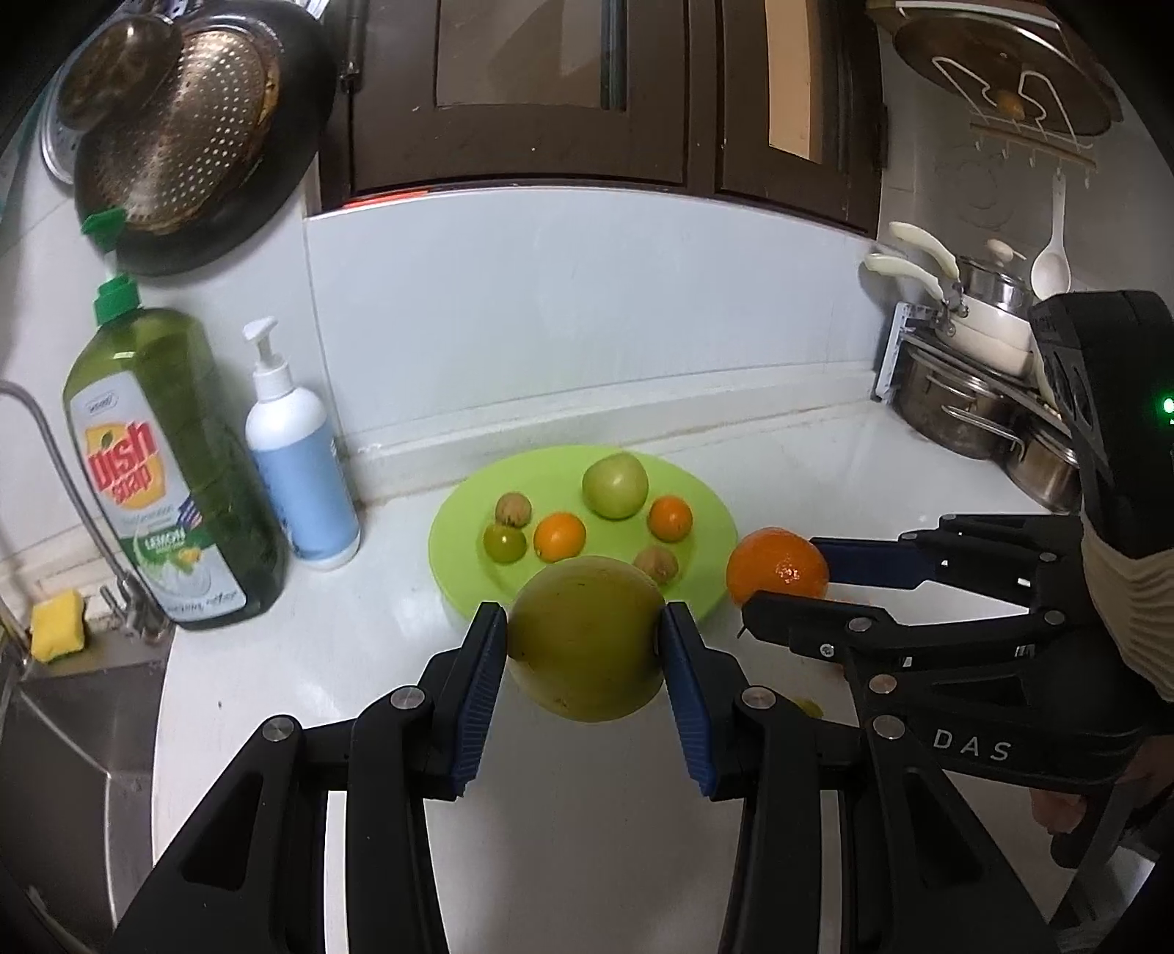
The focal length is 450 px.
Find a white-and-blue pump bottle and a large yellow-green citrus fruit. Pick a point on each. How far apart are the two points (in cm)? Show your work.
White-and-blue pump bottle: at (301, 463), depth: about 24.6 cm
Large yellow-green citrus fruit: at (588, 641), depth: about 10.2 cm
Difference across the image: about 18.7 cm
Depth difference = 24.6 - 10.2 = 14.4 cm
Distance = sqrt(difference across the image^2 + depth difference^2) = sqrt(18.7^2 + 14.4^2) = 23.6 cm
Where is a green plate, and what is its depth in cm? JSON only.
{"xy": [470, 507], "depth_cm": 33.7}
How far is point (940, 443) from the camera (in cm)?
48.6
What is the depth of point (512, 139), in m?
0.31
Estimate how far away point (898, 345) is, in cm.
51.6
